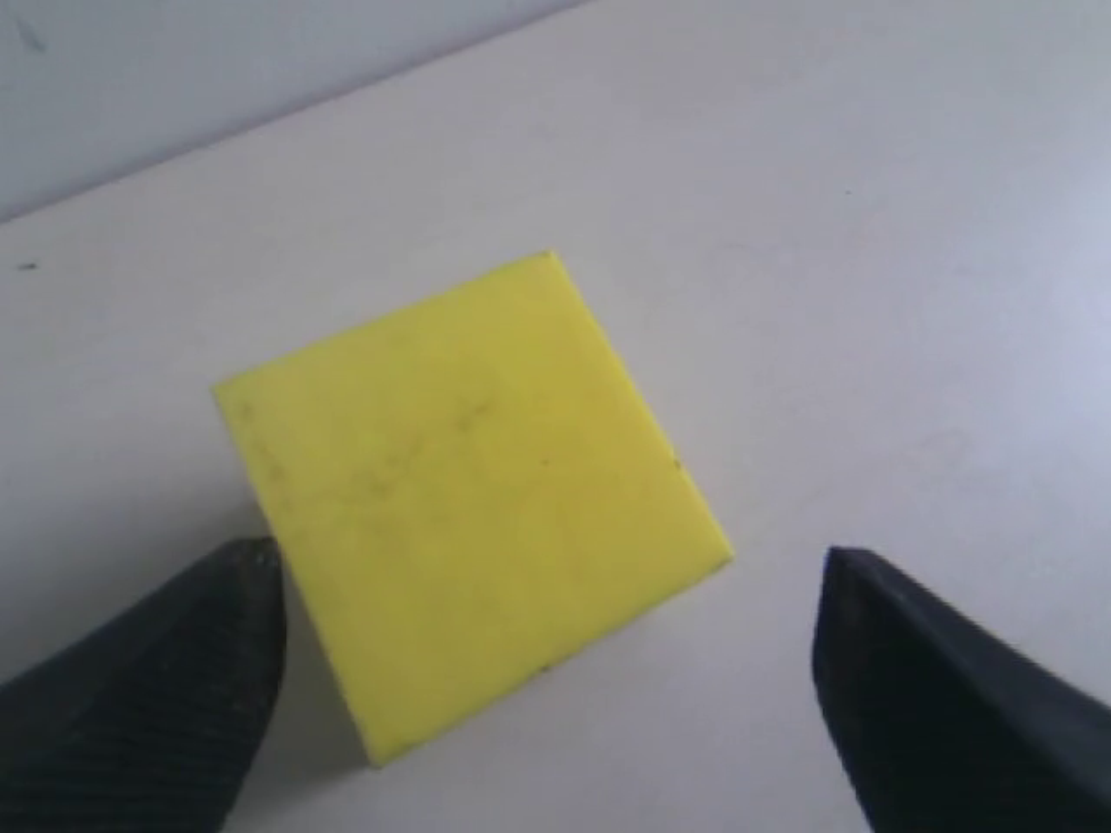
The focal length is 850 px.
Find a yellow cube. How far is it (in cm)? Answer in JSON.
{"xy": [479, 502], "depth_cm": 12.6}
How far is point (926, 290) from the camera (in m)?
0.23
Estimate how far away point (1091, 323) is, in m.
0.23
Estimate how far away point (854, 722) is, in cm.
10.8
